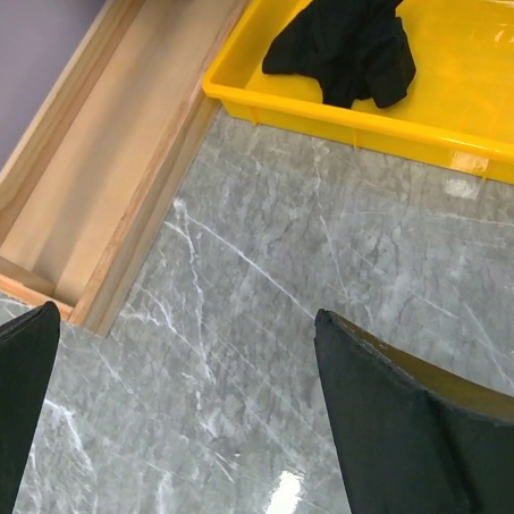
How much left-right adjustment before the fingers are lined up with the dark garment seen at (347, 43)? (Unit: mm)
149 to the right
Please estimate how far the dark garment seen at (347, 43) lies ahead of the gripper tips along its pointing axis. (Unit: mm) Just the number.
385
